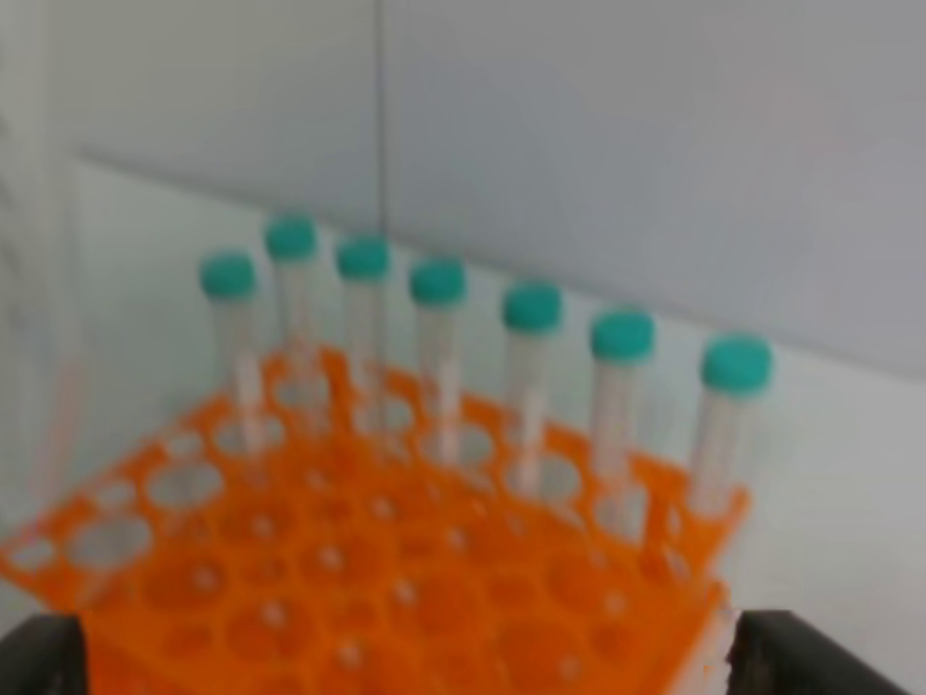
<question>To tap the test tube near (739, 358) on the edge nearest to the gripper, which edge should the gripper aim for, left or right as seen by the camera?</question>
<answer>Left.</answer>
<question>As the camera sees it, are both 'the gripper isn't right of the test tube' and 'the test tube isn't left of the gripper' true?</question>
<answer>Yes.</answer>
